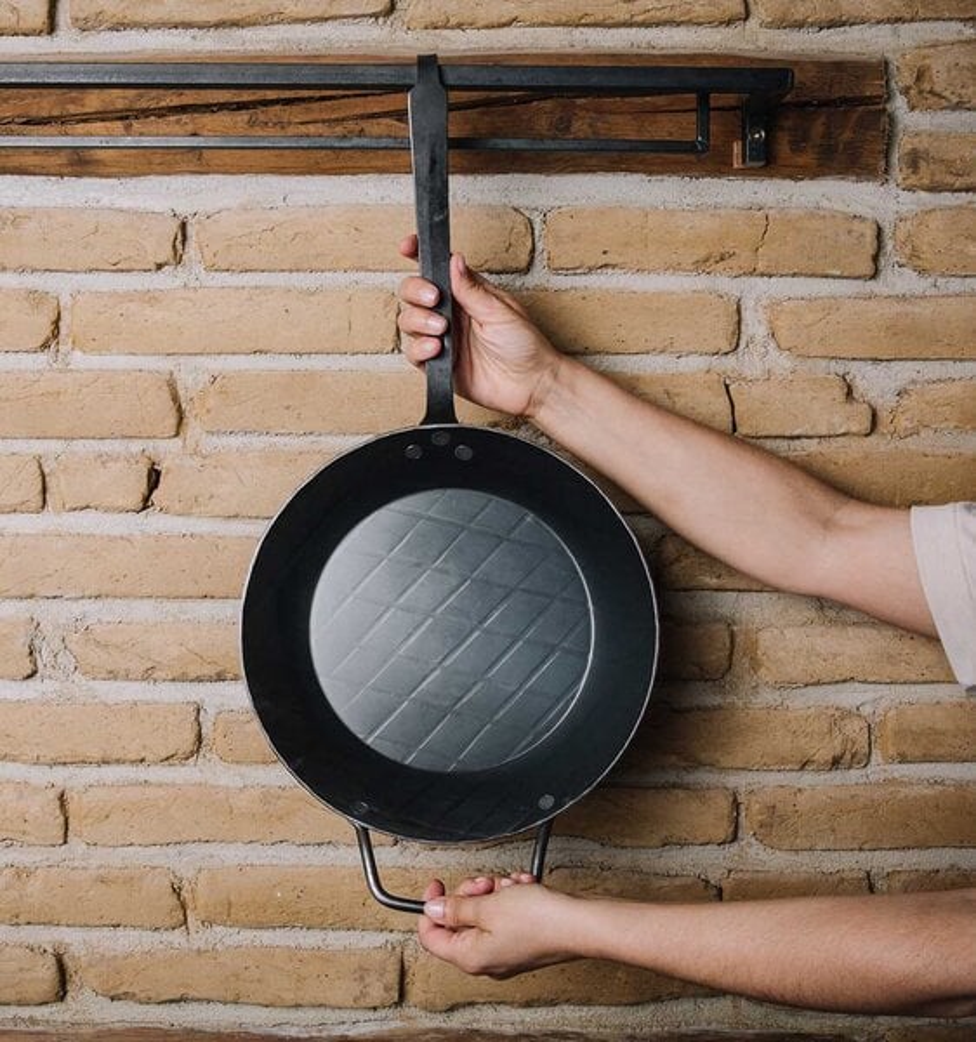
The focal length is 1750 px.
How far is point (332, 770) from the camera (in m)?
1.233
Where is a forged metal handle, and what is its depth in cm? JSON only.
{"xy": [435, 221], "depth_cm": 115.8}
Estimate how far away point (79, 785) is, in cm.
130.6
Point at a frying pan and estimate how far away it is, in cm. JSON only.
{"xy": [450, 613], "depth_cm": 124.9}
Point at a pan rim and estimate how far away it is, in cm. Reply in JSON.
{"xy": [645, 582], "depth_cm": 123.0}
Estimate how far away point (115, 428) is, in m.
1.278
